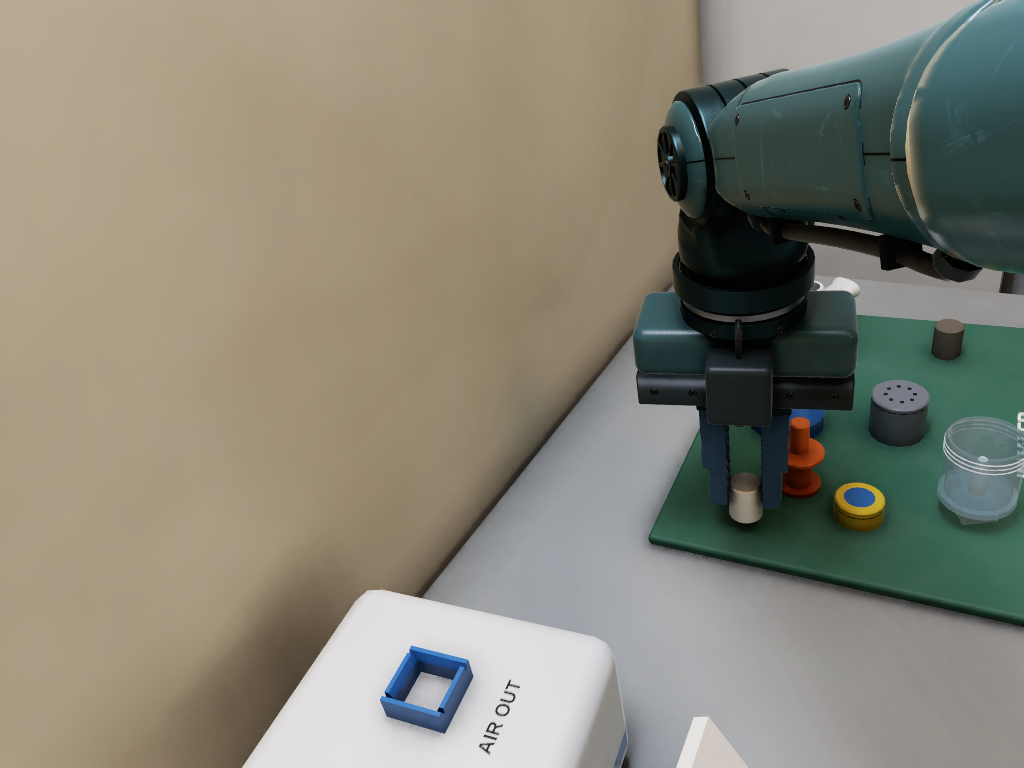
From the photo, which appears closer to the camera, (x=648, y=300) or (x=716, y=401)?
(x=716, y=401)

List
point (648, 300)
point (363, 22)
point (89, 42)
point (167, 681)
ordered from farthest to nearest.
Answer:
point (648, 300) → point (363, 22) → point (167, 681) → point (89, 42)

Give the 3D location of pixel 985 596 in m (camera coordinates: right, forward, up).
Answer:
(0.259, 0.451, -0.116)

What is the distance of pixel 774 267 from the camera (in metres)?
0.393

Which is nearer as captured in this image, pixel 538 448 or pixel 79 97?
pixel 79 97

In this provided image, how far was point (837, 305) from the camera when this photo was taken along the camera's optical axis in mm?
422

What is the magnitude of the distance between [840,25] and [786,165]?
532mm

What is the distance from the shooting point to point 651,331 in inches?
17.07

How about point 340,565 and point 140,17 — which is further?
point 340,565

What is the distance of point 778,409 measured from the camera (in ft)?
1.470

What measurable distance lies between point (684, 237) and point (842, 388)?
11.2 cm

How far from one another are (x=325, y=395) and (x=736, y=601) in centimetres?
26.6

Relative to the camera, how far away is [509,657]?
1.222 feet

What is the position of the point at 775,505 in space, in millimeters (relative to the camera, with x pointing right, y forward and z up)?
(157, 493, -72)

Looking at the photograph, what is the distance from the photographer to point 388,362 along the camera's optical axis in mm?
472

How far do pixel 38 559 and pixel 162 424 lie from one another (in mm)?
69

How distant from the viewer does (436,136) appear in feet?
1.557

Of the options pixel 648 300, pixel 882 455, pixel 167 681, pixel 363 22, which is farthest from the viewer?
pixel 882 455

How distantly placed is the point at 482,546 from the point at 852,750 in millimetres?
253

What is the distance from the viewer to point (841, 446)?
56.9 centimetres

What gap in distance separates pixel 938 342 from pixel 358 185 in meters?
0.453

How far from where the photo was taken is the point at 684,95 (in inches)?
14.60

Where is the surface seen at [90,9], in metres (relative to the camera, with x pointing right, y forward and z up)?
(-0.151, 0.297, 0.135)
